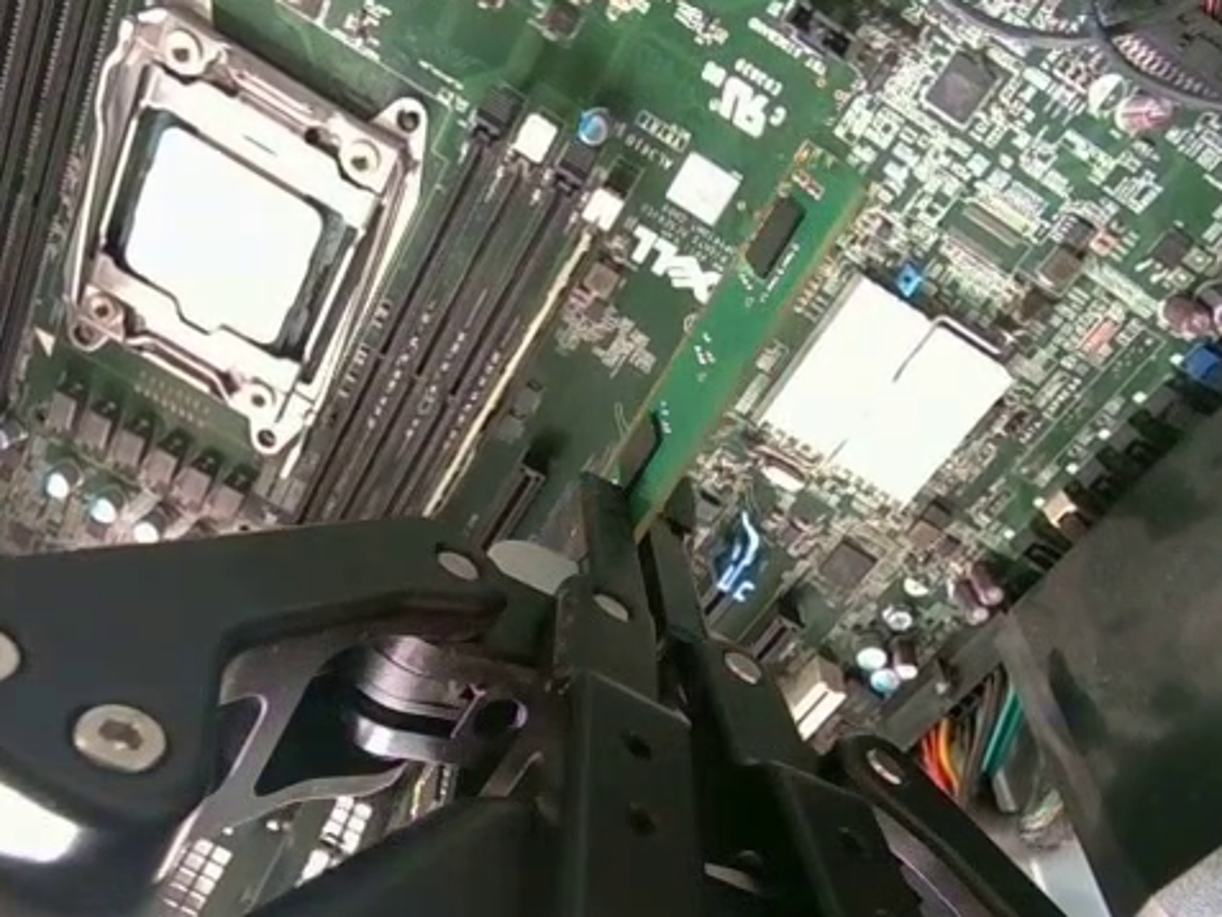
Would a ruler show the CPU socket as wider than 3.3 centimeters? True or false?
Answer:
True.
Range to the CPU socket? Measure in cm. Reply in plain English.
Answer:
I'd estimate 24.4 centimeters.
